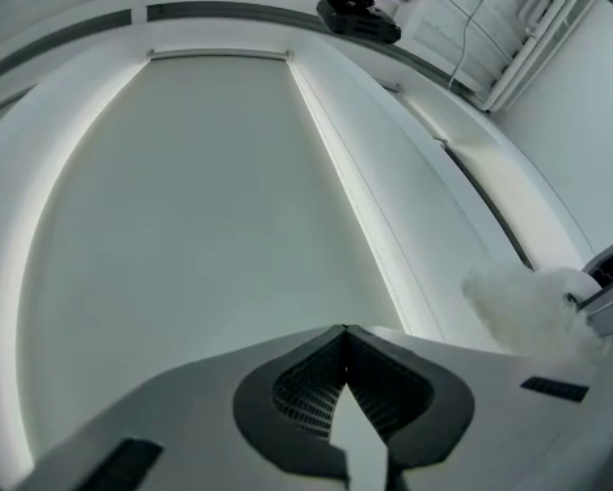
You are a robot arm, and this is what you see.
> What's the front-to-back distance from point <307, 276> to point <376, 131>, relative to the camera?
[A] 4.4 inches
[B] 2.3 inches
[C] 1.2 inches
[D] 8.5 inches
B
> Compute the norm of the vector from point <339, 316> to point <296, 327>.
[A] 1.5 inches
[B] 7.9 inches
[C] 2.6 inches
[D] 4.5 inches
C
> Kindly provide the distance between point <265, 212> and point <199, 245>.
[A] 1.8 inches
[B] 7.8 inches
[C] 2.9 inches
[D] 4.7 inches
D
